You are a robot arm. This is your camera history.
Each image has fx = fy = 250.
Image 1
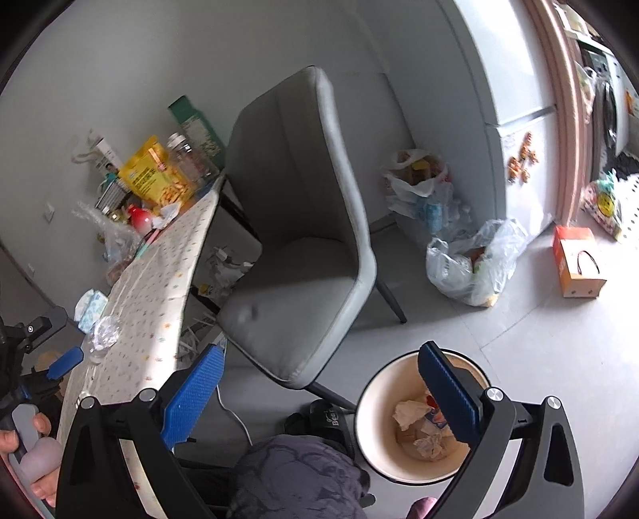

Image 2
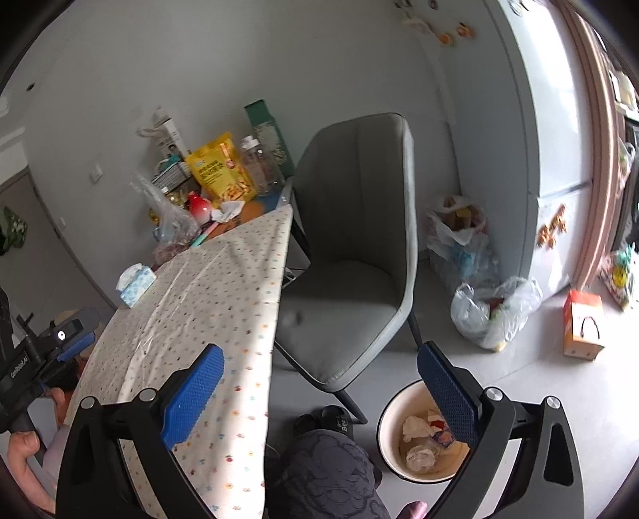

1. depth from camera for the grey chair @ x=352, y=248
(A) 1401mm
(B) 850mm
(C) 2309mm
B
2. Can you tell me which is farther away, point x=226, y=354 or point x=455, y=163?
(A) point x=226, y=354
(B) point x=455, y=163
B
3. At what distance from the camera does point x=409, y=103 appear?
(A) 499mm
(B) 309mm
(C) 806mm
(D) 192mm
C
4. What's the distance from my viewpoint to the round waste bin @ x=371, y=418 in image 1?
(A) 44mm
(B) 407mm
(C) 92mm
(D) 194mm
B
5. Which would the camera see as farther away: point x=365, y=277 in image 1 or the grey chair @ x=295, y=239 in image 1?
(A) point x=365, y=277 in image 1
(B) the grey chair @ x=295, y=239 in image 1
B
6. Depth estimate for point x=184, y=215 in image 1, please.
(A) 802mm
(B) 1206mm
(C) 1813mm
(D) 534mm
D
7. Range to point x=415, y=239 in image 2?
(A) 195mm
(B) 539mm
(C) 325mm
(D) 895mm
B
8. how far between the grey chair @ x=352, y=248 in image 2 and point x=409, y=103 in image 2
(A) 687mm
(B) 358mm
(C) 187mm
A
